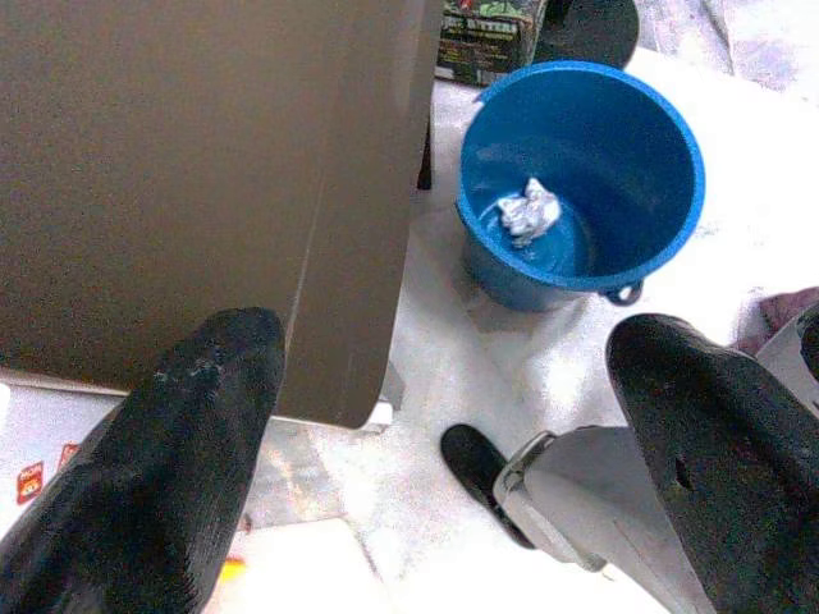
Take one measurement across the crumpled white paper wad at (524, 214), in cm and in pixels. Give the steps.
True size ≈ 8.7 cm
Endpoints: (505, 228), (554, 194)
Size in the image = √((554 − 505)² + (228 − 194)²) = 60 px
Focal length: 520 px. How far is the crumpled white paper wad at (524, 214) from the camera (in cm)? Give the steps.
Distance from the camera = focal length × true size / size in the image = 520 × 8.7 / 60 = 75.4 cm
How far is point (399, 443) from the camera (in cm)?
69.1
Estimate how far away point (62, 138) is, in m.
0.10
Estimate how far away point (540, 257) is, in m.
0.76
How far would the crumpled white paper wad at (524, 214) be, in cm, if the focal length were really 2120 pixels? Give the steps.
Distance from the camera = focal length × true size / size in the image = 2120 × 8.7 / 60 = 307.4 cm
